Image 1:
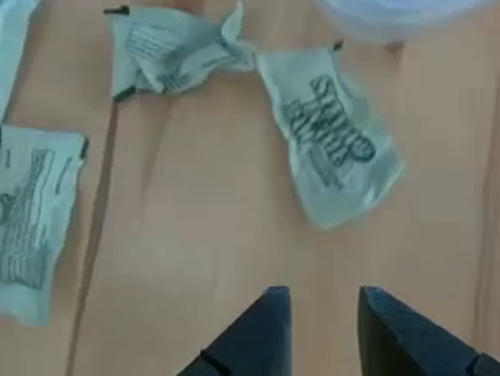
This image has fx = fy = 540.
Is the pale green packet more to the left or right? right
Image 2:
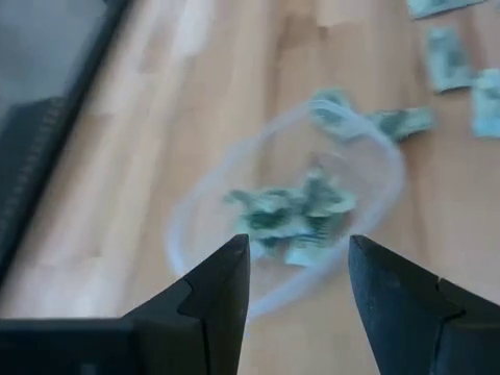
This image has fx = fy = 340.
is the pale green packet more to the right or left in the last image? right
